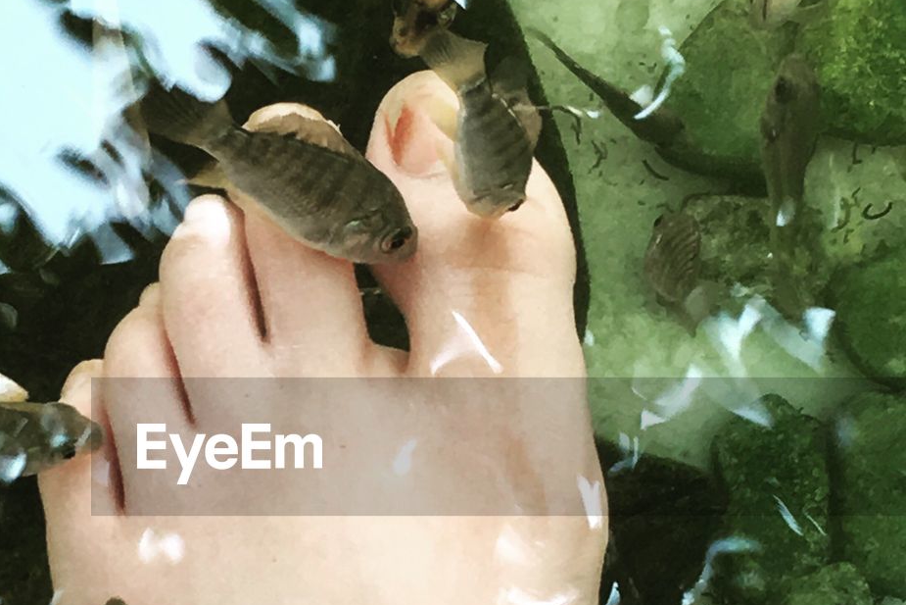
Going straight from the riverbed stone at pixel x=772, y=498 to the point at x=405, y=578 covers 71 millimeters.
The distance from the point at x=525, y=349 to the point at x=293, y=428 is 42 millimeters.
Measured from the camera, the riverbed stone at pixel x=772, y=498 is 315 millimeters away.
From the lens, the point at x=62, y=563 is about 304 millimeters away.
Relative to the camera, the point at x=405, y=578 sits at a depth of 296 millimeters.
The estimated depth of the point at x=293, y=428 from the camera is 298 millimeters.
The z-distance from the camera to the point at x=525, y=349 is 296 millimeters.
